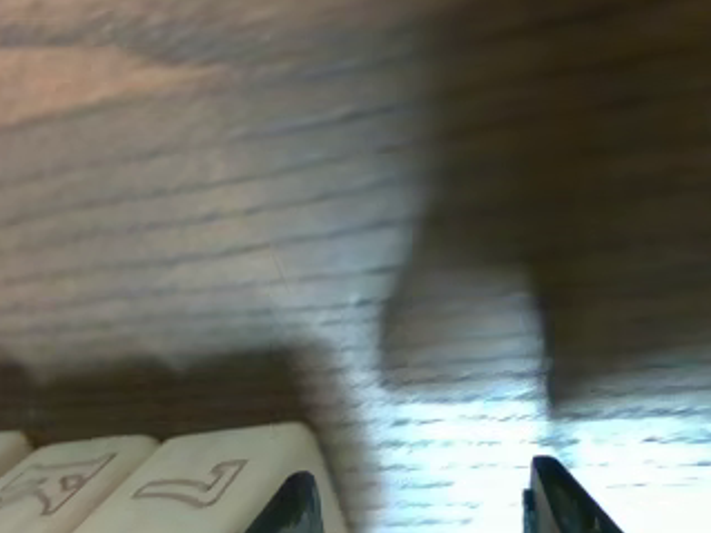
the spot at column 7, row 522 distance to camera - 4.5 inches.
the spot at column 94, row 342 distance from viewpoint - 5.1 inches.
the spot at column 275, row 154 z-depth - 4.2 inches.
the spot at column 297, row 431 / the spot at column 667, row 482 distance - 2.3 inches.
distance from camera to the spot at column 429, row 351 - 4.3 inches.
